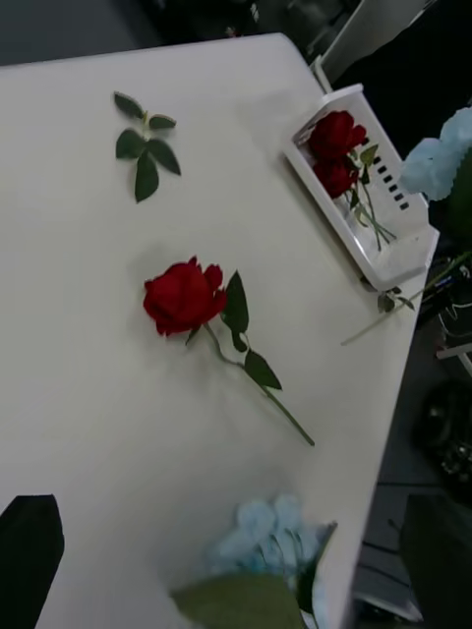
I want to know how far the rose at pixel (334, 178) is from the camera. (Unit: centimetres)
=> approximately 72.5 cm
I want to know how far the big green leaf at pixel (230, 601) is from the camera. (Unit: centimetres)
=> approximately 31.8 cm
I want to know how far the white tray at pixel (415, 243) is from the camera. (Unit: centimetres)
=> approximately 84.3 cm
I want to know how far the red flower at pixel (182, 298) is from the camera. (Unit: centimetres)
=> approximately 39.7 cm
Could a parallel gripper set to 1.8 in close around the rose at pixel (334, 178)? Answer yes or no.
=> no
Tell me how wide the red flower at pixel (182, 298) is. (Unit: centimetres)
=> approximately 9.1 cm
